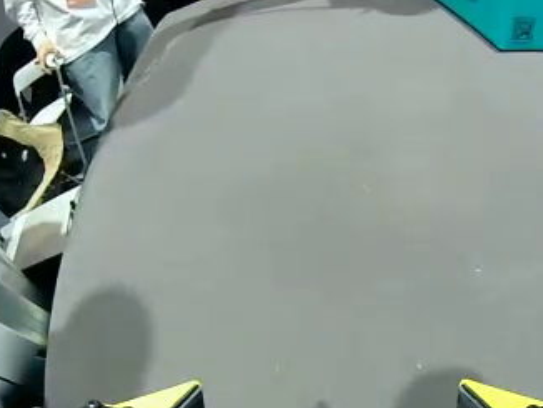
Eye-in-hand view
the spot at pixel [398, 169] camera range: 31 cm
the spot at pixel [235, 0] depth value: 80 cm
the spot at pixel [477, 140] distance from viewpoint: 31 cm
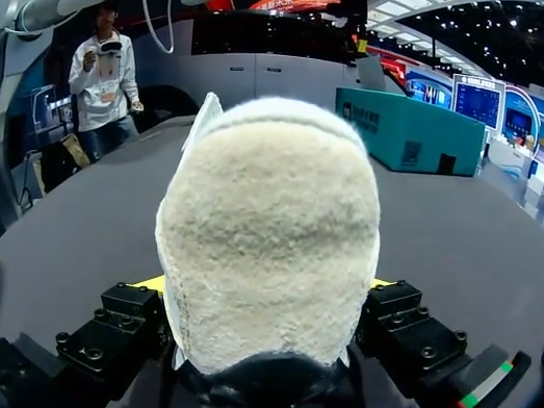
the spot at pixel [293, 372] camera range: 5 cm
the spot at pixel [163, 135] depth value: 53 cm
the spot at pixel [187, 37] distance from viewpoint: 192 cm
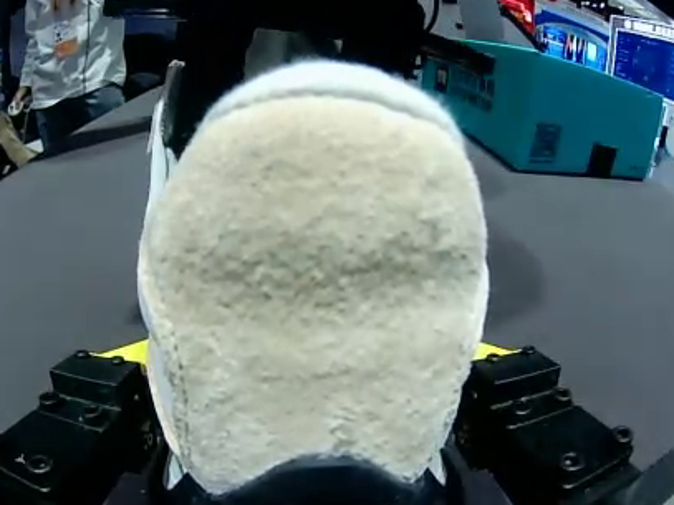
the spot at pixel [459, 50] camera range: 11 cm
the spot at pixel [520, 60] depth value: 31 cm
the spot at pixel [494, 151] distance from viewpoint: 40 cm
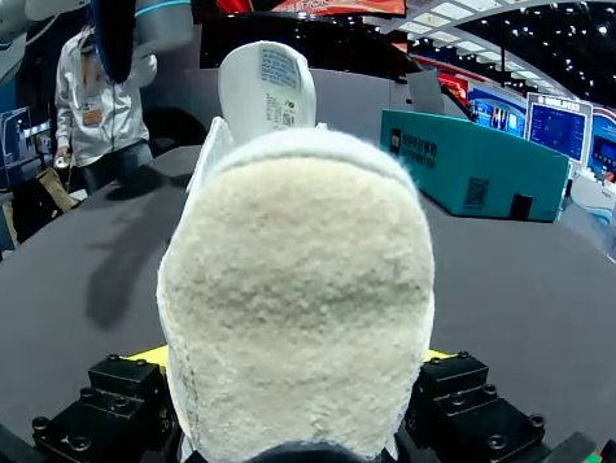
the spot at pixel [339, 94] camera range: 234 cm
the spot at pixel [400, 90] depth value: 239 cm
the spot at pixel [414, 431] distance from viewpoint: 7 cm
